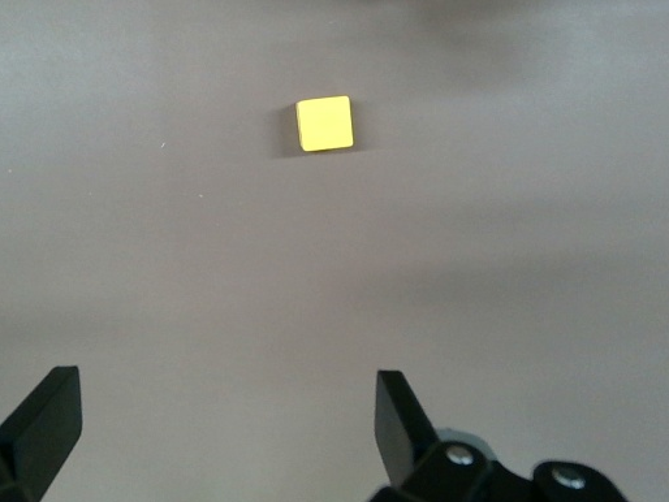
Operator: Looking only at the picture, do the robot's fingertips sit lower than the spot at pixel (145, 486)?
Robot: No
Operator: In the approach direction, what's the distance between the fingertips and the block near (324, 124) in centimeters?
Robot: 33.9 centimeters
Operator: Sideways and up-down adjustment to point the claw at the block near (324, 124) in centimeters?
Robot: Right 7.1 centimeters, up 9.5 centimeters
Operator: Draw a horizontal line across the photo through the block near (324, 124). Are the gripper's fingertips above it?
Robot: No
